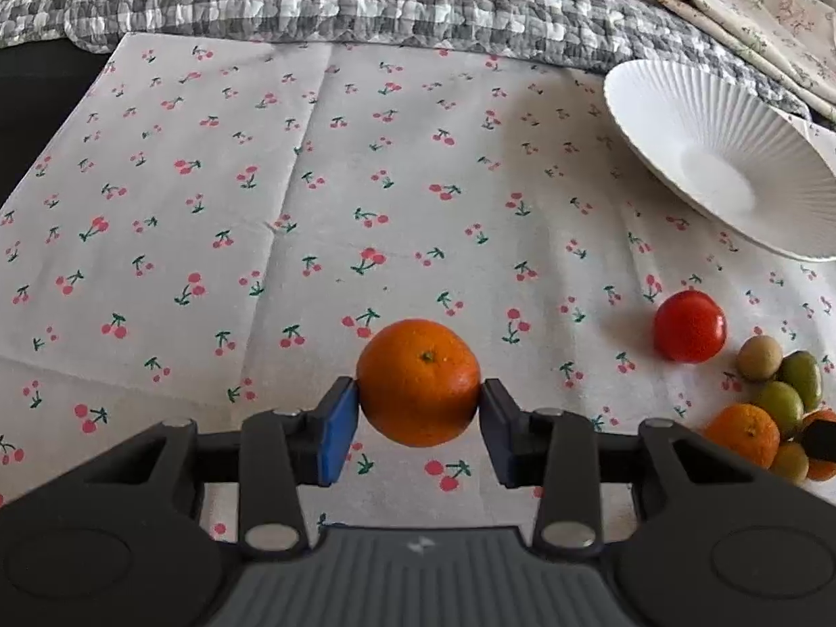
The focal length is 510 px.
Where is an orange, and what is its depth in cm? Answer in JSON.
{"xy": [416, 376], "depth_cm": 14.0}
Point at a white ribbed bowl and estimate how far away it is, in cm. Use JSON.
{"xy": [721, 147], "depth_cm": 34.9}
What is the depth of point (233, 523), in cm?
16.3
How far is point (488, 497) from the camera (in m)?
0.183
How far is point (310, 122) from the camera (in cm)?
31.5
